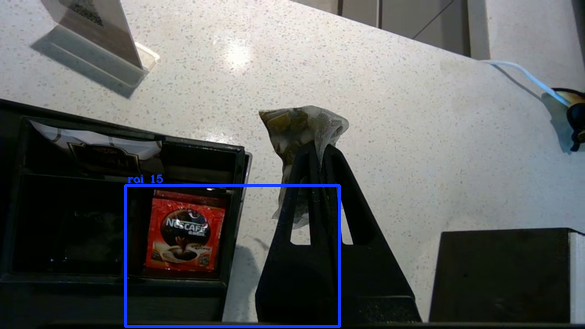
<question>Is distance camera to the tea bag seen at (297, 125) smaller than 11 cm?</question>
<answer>no</answer>
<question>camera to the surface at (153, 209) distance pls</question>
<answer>I'd estimate 26 cm.</answer>
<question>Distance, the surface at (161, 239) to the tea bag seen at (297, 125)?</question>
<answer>About 20 cm.</answer>
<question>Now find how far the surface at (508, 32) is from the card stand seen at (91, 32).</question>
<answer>Best guess: 63 cm.</answer>
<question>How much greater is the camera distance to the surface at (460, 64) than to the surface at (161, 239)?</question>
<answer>Around 20 cm deeper.</answer>
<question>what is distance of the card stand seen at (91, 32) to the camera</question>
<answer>29 cm.</answer>
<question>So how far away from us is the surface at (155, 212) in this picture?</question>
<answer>Its depth is about 26 cm.</answer>
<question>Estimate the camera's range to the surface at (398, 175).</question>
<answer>About 40 cm from the camera.</answer>
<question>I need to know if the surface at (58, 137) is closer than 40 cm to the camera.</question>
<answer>yes</answer>
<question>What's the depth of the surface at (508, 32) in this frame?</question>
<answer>Around 52 cm.</answer>
